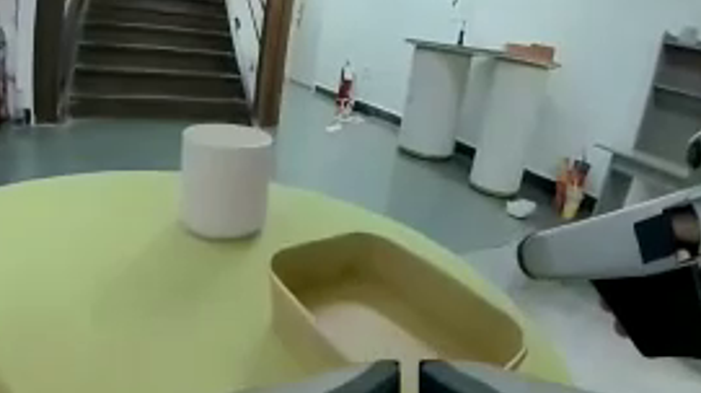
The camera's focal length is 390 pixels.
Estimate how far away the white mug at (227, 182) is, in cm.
35.1
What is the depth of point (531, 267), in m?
0.192
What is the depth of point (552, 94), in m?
2.255
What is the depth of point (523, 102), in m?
1.937
